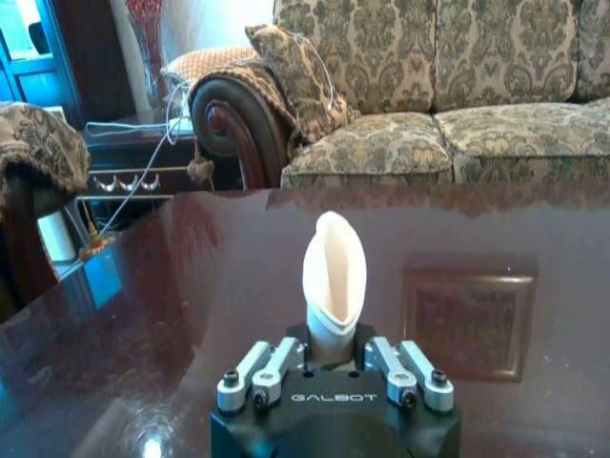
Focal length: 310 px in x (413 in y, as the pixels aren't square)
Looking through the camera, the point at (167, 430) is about 8 inches away.
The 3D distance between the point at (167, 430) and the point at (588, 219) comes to 19 inches.
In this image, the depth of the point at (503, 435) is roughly 7 inches.
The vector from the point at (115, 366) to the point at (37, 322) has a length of 5 inches.
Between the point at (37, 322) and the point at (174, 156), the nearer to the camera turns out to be the point at (37, 322).
